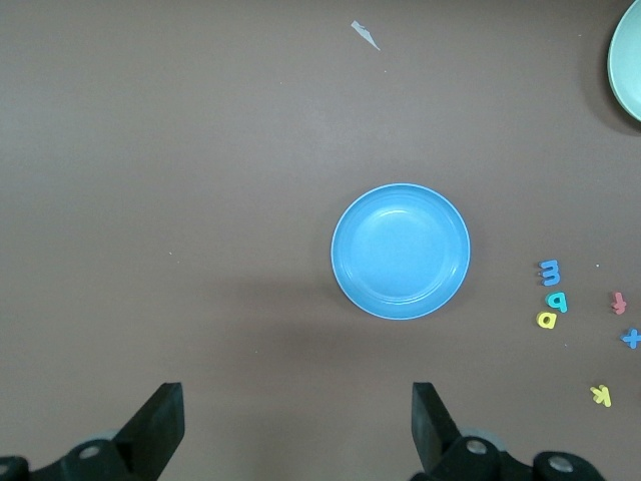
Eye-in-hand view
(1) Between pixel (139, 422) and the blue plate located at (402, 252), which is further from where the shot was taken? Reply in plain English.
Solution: Between the blue plate located at (402, 252) and pixel (139, 422), the object deeper in the scene is the blue plate located at (402, 252).
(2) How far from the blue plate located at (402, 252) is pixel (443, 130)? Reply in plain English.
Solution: In the real scene, pixel (443, 130) and the blue plate located at (402, 252) are separated by 0.183 m, point to point.
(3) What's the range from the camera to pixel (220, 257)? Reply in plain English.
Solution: The depth of pixel (220, 257) is 0.588 m.
